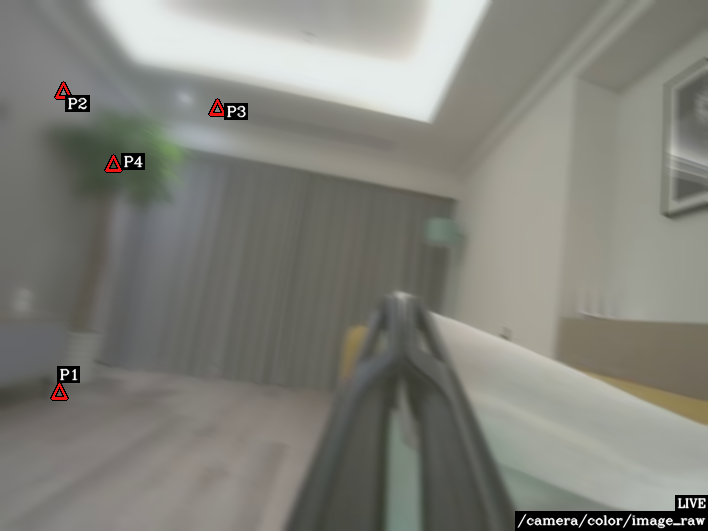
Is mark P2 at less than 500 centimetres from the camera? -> yes
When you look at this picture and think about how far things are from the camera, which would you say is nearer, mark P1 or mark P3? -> mark P1
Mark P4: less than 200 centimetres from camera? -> no
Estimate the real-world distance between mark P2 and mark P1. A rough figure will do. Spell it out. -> one hundred ninety centimetres
